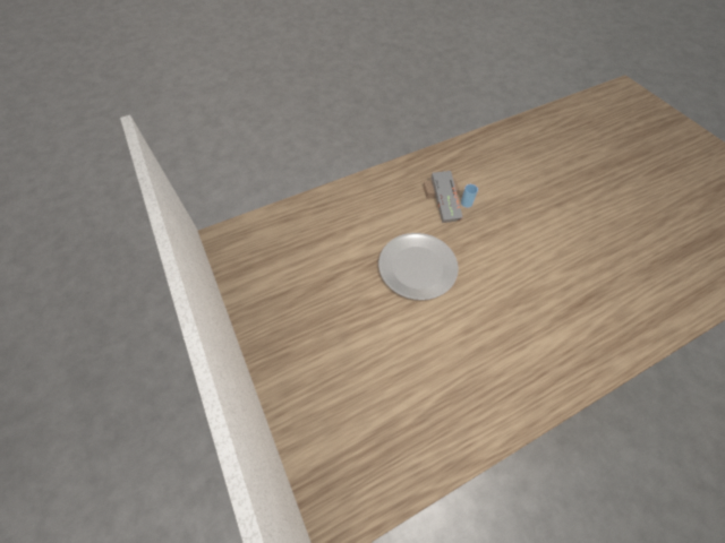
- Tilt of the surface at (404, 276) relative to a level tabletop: 1°
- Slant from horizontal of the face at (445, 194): 14°
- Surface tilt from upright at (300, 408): 90°
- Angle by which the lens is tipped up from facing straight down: 32°
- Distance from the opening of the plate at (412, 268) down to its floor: 13mm
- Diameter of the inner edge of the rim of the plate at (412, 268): 207mm
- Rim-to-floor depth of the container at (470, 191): 60mm
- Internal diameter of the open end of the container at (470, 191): 36mm
